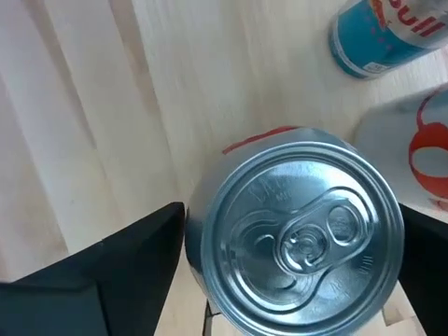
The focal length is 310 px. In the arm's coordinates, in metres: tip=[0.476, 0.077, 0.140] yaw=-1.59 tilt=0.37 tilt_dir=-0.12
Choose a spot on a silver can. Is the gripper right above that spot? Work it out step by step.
Silver can: at (299, 234)
Where the gripper would land: (289, 220)
Gap right in the picture: about -0.001 m
Gap up in the picture: about 0.001 m
Picture right, in the arm's axes = (cos(yaw), sin(yaw)) = (cos(-1.59), sin(-1.59)) = (-0.019, -1.000)
Picture up, in the arm's axes = (-sin(yaw), cos(yaw)) = (1.000, -0.019)
Move = gap right * picture right + gap up * picture up = -0.001 * (-0.019, -1.000) + 0.001 * (1.000, -0.019) = (0.001, 0.001) m
Target = tip + move = (0.476, 0.077) + (0.001, 0.001) = (0.477, 0.078) m
Length of the move = sqrt(0.001^2 + 0.001^2) = 0.001 m
Lined up (within 0.02 m)? 0.001 < 0.02, so yes
